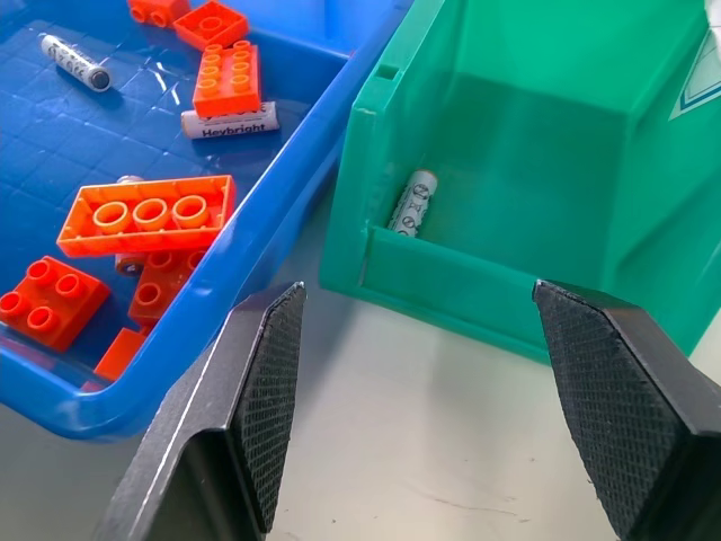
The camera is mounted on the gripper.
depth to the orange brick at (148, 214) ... 0.178 m.
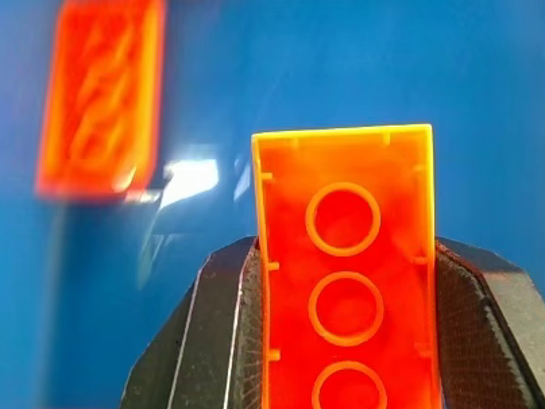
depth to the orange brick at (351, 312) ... 0.093 m.
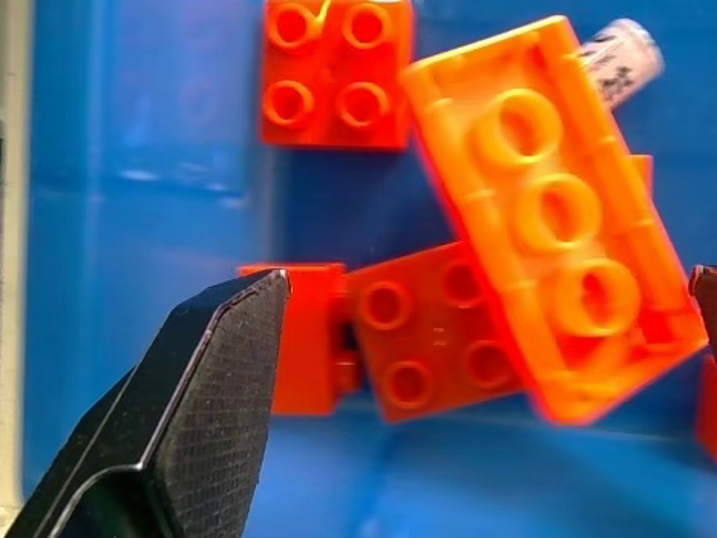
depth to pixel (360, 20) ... 0.132 m.
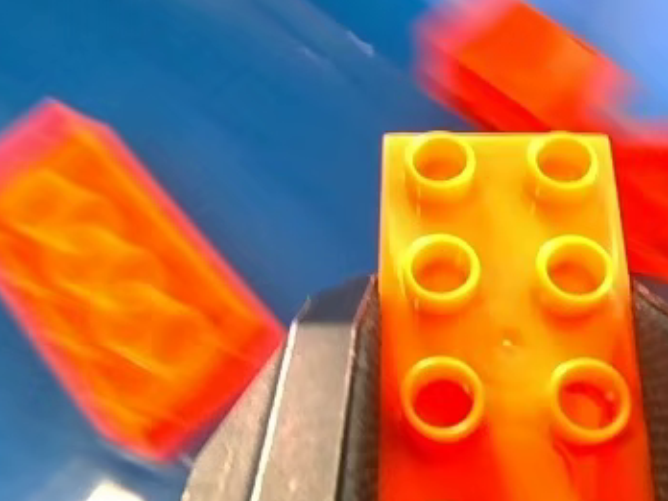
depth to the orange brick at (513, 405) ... 0.084 m.
